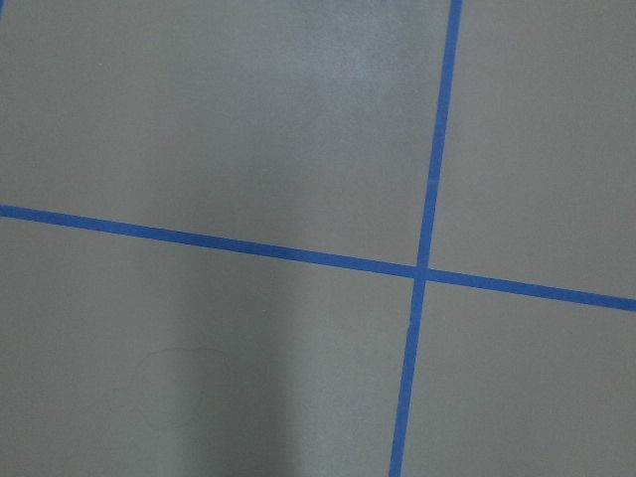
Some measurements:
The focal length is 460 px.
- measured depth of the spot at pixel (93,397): 38.7 cm
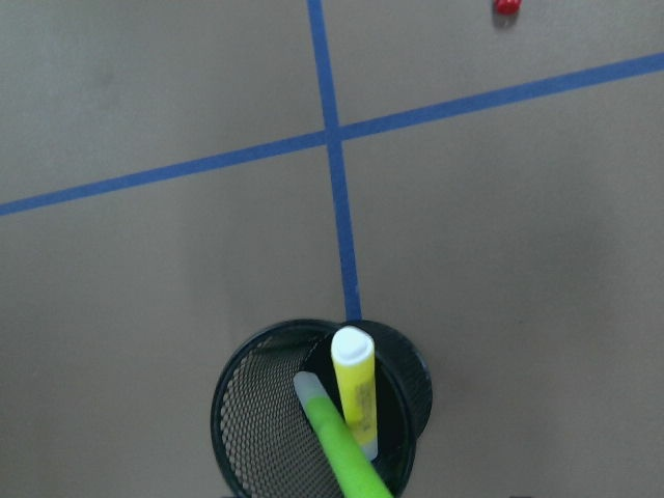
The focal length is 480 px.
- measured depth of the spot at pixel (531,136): 27.3 cm
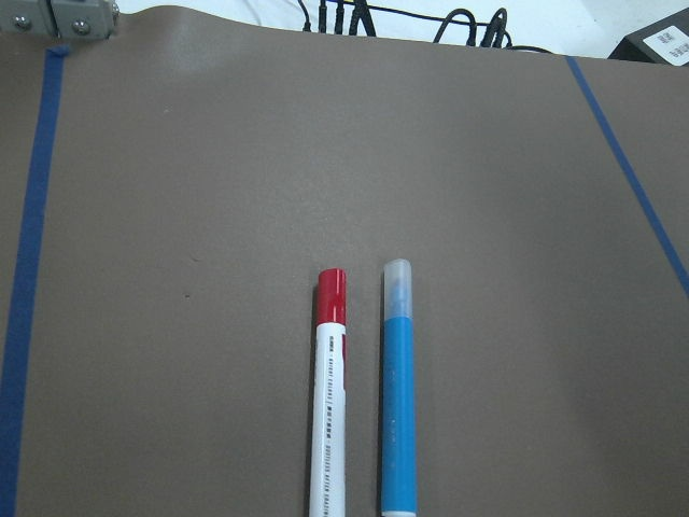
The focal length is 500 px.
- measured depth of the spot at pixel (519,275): 31.2 cm
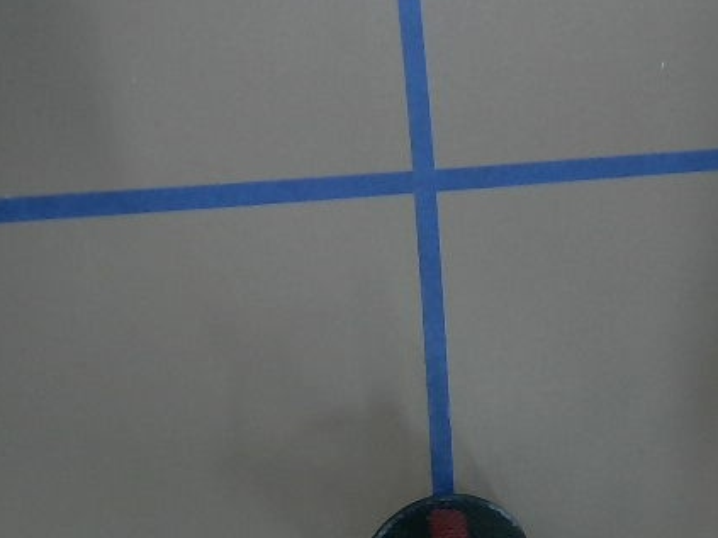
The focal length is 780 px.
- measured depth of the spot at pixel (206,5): 31.2 cm
